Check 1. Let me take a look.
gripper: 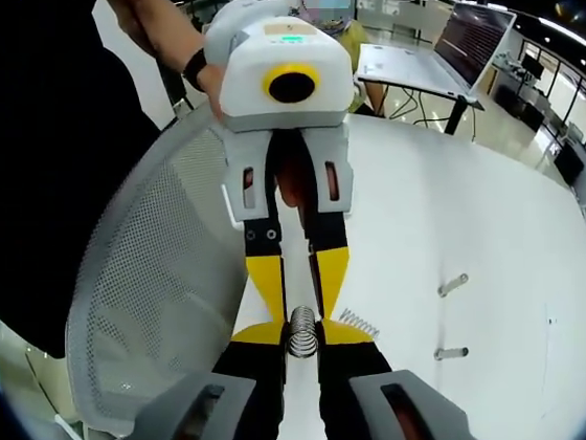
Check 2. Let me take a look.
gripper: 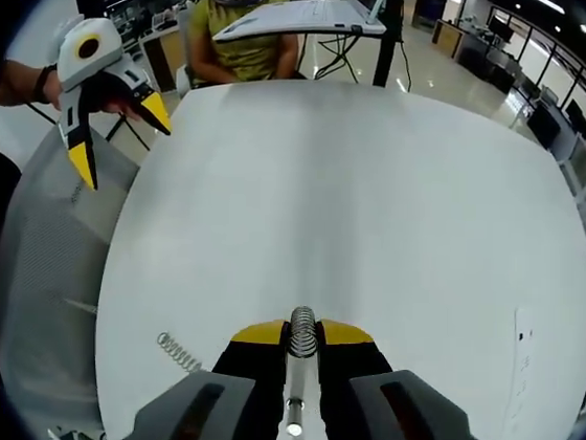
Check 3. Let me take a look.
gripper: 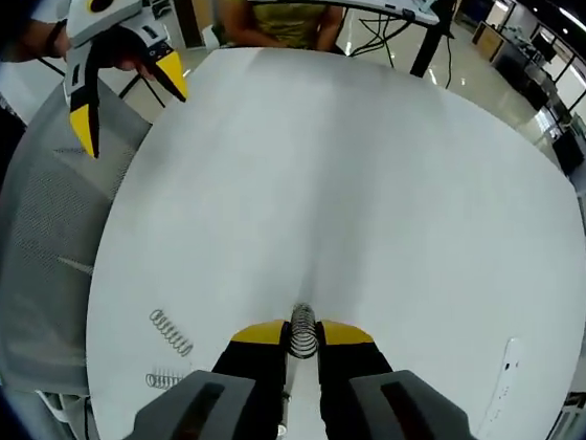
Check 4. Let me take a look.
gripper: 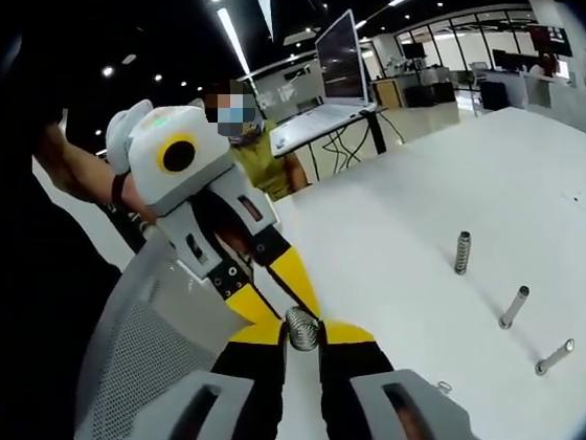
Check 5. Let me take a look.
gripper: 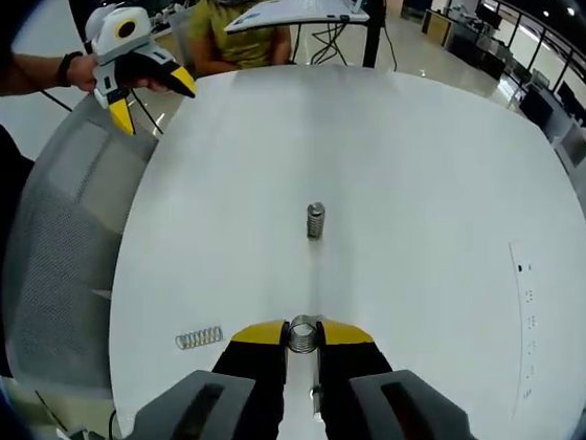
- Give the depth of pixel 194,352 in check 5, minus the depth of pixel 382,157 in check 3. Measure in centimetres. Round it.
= -6
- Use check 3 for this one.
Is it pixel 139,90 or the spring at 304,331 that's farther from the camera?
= pixel 139,90
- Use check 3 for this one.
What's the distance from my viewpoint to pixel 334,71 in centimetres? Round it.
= 30
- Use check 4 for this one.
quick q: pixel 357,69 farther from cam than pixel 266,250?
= Yes.
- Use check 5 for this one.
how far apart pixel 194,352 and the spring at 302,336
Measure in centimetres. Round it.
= 15
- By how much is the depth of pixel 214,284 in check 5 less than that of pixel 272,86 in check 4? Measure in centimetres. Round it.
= 497
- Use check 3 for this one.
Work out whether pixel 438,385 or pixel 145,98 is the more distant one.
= pixel 145,98
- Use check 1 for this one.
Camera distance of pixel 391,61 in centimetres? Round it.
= 40
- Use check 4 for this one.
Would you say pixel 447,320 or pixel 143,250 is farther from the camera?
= pixel 143,250
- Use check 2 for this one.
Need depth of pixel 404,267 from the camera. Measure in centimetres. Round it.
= 21
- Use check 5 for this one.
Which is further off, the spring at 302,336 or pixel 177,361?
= pixel 177,361
